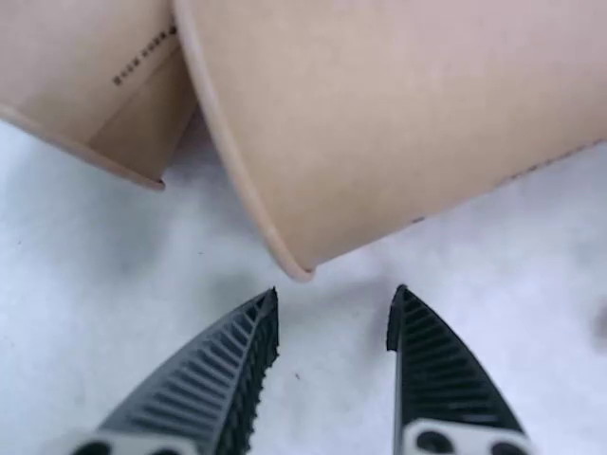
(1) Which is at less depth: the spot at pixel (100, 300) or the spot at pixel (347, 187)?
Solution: spot at pixel (347, 187)
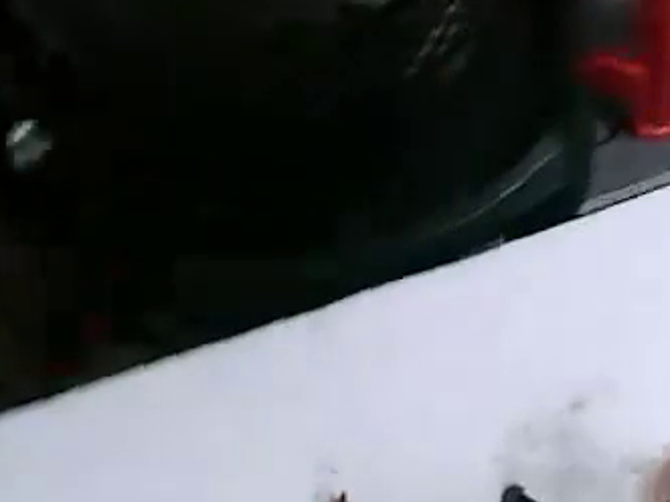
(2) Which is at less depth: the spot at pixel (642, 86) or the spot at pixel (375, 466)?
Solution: spot at pixel (375, 466)
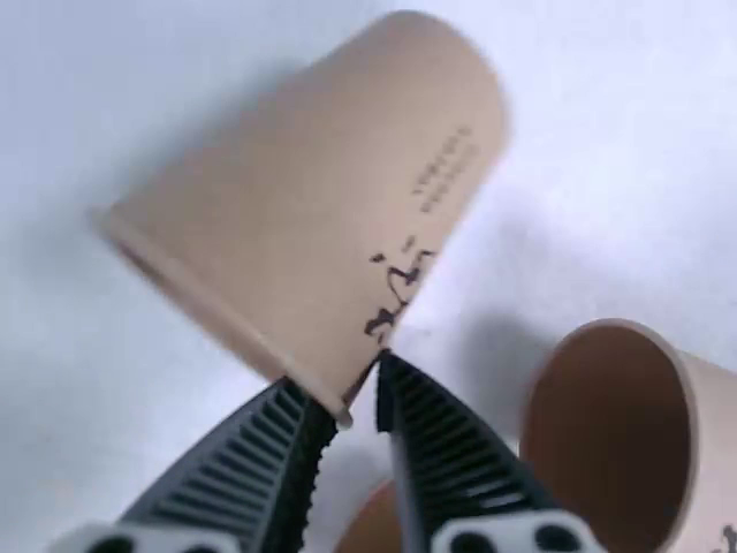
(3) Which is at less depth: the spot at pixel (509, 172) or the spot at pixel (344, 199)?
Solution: spot at pixel (344, 199)
